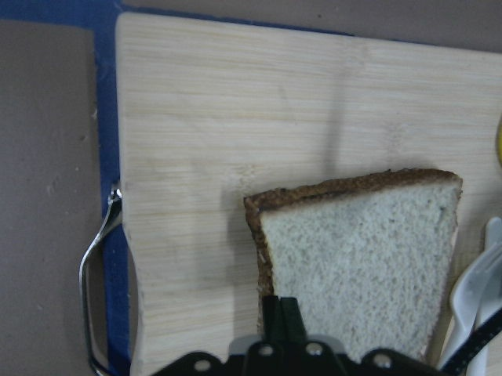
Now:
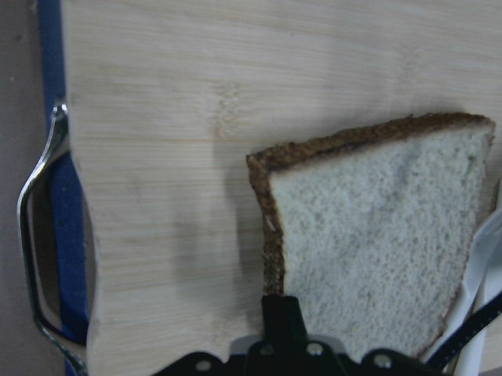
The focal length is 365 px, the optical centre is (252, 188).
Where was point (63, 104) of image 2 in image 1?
[118, 189]
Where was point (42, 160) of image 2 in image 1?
[101, 233]
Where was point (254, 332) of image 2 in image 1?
hidden
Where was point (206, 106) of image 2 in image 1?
[229, 183]
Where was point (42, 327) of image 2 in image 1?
[94, 367]
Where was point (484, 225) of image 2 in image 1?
[474, 265]
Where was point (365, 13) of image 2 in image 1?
[355, 102]
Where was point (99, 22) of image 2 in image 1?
[147, 128]
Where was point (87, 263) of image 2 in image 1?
[131, 311]
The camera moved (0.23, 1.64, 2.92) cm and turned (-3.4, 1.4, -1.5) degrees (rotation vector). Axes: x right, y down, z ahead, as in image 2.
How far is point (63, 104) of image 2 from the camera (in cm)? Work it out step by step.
Match in image 1: (118, 189)
Lens distortion: small
With the camera's turn undone = (118, 189) rotated by (3.4, -1.4, 1.5) degrees = (108, 164)
Parallax in y = 164 - 104 = 60 px
Pixels from centre = 164 - 188 = -24 px
Depth = (focal length * move down - pixels from centre * move ahead) / parallax = (365 * 1.64 - (-24) * 2.92) / 60 = (598.6 - (-70.08)) / 60 = 668.68 / 60 = 11.1 cm
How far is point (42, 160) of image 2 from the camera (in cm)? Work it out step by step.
Match in image 1: (101, 233)
Lens distortion: small
With the camera's turn undone = (101, 233) rotated by (3.4, -1.4, 1.5) degrees = (90, 207)
Parallax in x = 90 - 42 = 48 px
Pixels from centre = 90 - 252 = -162 px
Depth = (focal length * move right - pixels from centre * move ahead) / parallax = (365 * 0.23 - (-162) * 2.92) / 48 = (83.95 - (-473.04)) / 48 = 556.99 / 48 = 11.6 cm
